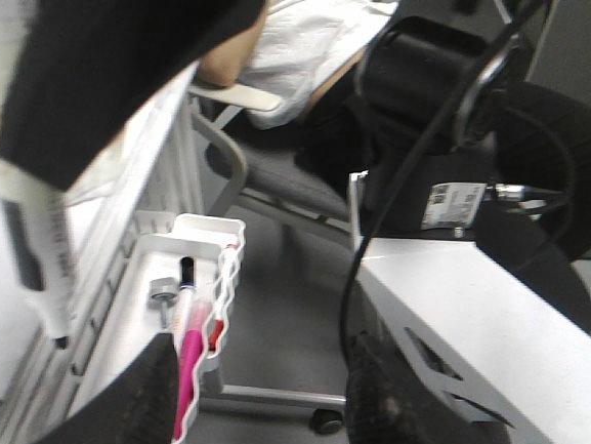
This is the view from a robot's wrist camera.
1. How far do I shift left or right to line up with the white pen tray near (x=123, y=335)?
left by 4.7 inches
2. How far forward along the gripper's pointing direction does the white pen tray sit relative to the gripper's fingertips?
11.3 inches
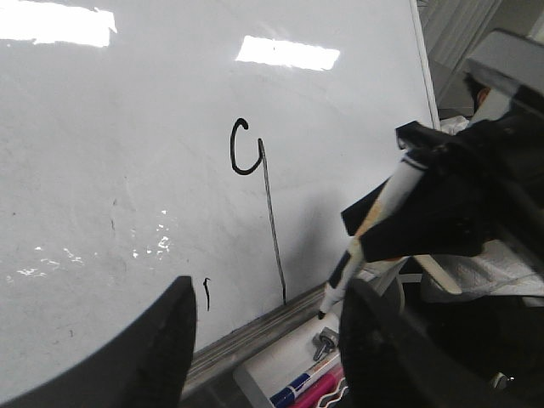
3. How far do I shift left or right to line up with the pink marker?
right by 2.6 inches
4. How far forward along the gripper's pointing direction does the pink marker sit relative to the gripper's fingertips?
10.9 inches
